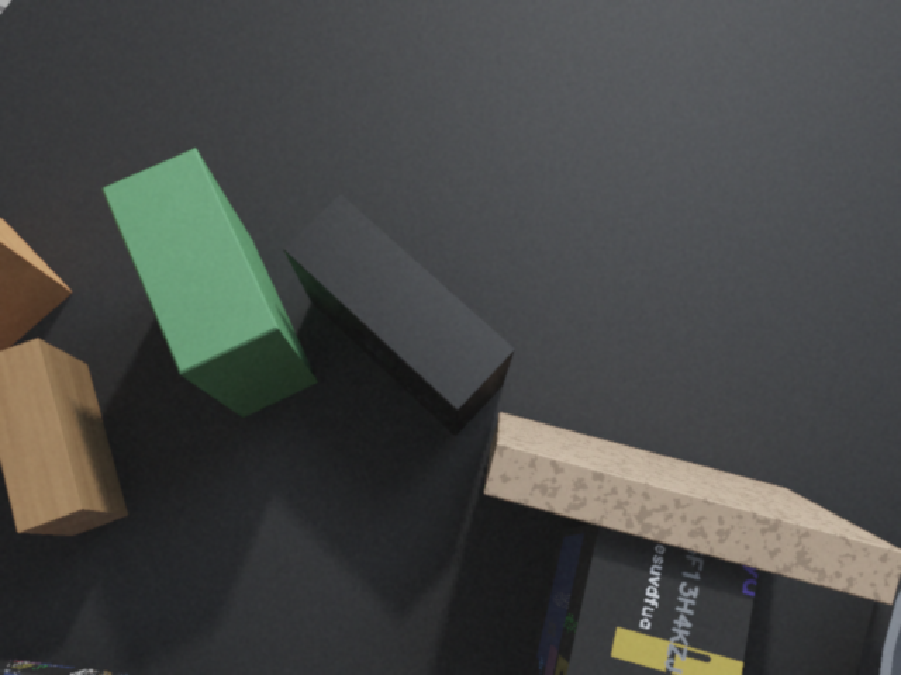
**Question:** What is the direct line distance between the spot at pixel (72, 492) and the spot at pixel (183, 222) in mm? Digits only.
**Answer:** 116

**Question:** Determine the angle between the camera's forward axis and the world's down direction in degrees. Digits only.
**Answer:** 15

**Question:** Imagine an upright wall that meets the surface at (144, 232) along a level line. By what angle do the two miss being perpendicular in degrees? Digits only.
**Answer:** 0

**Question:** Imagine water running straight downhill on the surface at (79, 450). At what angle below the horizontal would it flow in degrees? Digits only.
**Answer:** 90

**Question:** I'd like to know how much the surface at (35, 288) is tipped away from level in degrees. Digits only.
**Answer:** 90

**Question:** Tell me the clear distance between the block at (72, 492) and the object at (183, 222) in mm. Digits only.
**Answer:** 55

